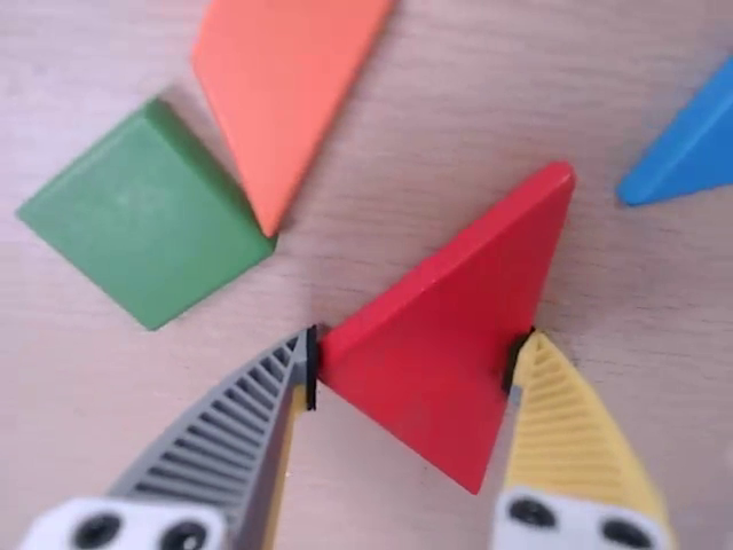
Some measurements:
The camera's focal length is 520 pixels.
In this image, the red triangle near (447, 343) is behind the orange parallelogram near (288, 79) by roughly 2.9cm.
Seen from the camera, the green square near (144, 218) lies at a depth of 9.7cm.
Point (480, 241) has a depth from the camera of 10.4cm.
